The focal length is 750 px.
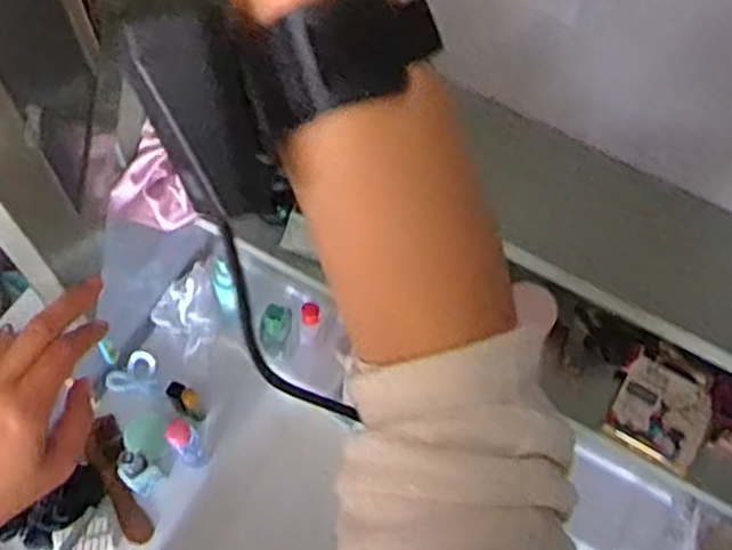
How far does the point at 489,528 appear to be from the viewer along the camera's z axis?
23.8 centimetres

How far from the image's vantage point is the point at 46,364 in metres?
0.428

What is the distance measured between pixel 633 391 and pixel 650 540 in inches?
14.05

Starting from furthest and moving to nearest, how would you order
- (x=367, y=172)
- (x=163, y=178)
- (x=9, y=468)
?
(x=163, y=178) → (x=9, y=468) → (x=367, y=172)

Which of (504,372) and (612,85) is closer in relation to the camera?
(504,372)

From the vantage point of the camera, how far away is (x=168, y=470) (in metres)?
0.940

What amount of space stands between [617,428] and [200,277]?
0.593 metres

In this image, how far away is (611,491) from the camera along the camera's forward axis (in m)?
0.938

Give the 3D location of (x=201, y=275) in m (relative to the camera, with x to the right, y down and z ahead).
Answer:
(-0.223, 0.001, 1.018)

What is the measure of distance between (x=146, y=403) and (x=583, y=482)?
0.572 metres

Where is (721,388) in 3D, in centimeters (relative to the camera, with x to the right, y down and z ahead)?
(30.2, 9.6, 64.0)

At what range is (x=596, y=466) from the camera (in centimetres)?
95.4

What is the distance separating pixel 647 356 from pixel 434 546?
0.463m

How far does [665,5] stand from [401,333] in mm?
294

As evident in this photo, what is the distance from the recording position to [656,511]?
900 mm

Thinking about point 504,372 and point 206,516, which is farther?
point 206,516

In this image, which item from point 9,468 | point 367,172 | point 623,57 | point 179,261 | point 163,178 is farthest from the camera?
point 179,261

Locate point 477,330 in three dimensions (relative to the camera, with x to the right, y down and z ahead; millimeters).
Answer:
(37, 18, 252)

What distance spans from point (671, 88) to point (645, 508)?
23.44 inches

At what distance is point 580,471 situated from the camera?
97.3 centimetres

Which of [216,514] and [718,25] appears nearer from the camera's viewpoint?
[718,25]

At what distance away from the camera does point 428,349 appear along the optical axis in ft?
0.847

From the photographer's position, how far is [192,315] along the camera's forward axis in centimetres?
100.4
